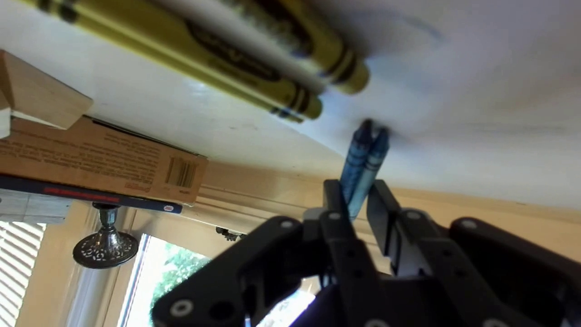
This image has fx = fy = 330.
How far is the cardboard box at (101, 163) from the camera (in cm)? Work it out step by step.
Actual span ≈ 5.0 cm
Opposite edges: (97, 189), (108, 127)
Apparent span = √((108 − 97)² + (189 − 127)²) = 63 px
Depth = focal length × actual span ÷ apparent span = 330 × 5.0 ÷ 63 = 26.2 cm
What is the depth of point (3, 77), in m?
0.131
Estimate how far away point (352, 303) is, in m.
0.074
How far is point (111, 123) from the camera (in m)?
0.268
